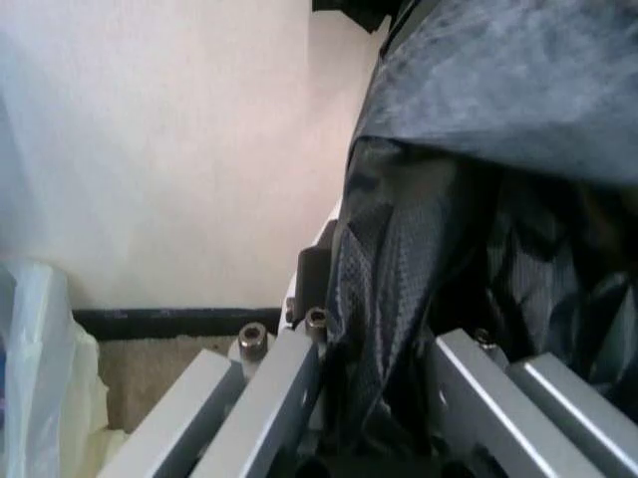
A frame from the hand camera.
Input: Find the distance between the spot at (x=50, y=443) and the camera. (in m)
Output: 0.339m.
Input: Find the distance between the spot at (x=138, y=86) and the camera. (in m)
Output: 0.318m.
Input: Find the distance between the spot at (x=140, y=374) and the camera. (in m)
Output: 0.479m.
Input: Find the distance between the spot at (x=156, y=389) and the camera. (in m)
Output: 0.473m.
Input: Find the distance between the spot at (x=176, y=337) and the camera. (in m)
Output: 0.520m.
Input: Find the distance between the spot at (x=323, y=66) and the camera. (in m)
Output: 0.327m.
